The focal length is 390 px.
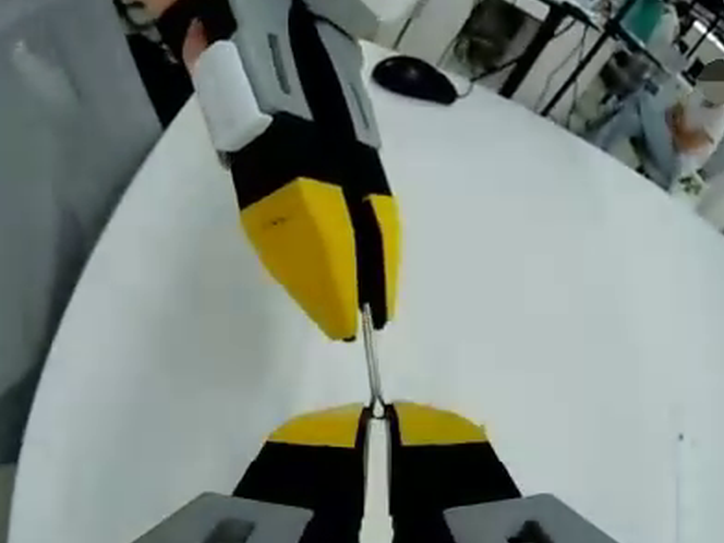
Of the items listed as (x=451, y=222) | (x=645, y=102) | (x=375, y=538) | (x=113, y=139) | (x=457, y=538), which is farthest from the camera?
(x=645, y=102)

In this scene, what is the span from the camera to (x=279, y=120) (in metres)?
0.105

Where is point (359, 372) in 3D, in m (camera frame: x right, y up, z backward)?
(-0.002, -0.065, -0.248)

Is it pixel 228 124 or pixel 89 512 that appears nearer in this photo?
pixel 228 124

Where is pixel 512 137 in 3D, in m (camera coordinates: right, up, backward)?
(0.199, 0.173, -0.466)

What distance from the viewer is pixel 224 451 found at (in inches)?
7.73

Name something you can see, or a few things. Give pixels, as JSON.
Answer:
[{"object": "thin cotter pin", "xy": [372, 370]}]

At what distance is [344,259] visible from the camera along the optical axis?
0.114 metres

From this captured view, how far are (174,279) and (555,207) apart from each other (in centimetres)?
40.4

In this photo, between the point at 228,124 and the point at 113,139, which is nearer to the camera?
the point at 228,124

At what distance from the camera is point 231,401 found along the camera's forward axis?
21.2 cm

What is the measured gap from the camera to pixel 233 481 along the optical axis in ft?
0.622

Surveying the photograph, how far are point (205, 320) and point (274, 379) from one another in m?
0.056

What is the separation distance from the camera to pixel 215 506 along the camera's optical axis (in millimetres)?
56

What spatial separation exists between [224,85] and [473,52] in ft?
8.587

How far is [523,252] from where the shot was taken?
0.360m

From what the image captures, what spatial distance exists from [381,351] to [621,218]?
0.439 metres

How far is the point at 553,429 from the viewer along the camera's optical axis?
0.271m
